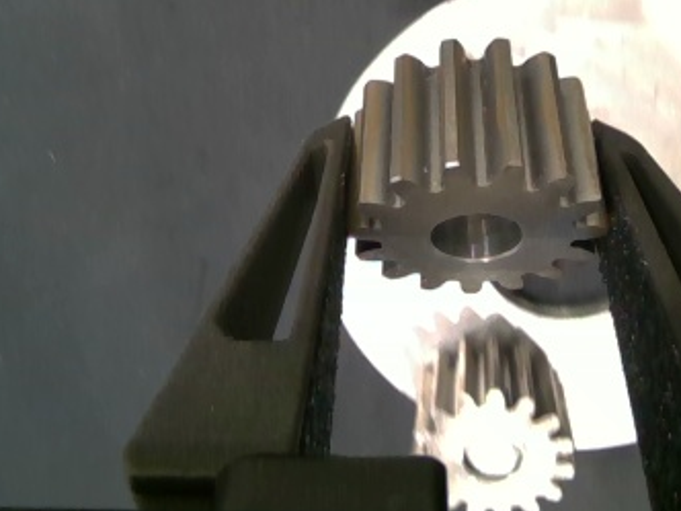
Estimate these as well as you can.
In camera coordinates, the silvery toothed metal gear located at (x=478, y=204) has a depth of 10.4 cm.
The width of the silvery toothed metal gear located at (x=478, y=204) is 3.8 cm.
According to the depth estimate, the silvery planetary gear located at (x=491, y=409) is 16.0 cm from the camera.
